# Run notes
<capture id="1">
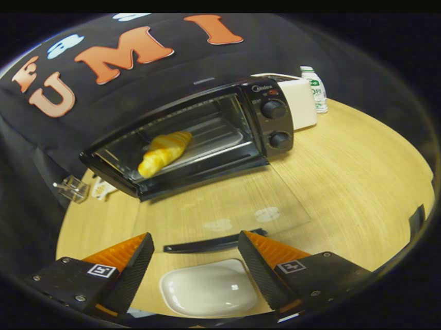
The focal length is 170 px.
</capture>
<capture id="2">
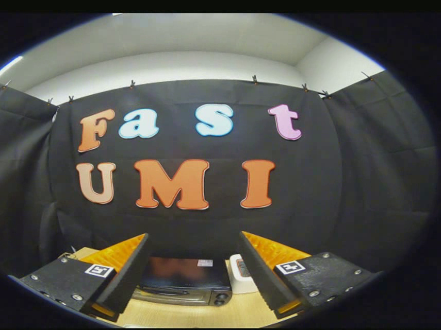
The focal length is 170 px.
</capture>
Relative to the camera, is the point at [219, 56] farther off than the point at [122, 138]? Yes
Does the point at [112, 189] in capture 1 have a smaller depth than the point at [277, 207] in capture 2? Yes
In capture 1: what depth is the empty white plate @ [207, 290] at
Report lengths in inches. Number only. 7.0
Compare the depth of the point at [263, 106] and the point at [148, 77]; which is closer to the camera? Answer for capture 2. point at [263, 106]
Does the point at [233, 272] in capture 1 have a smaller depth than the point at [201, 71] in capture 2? Yes
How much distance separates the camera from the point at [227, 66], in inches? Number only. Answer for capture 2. 56.9
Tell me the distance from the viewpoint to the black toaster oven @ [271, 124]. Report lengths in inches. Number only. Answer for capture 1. 10.2
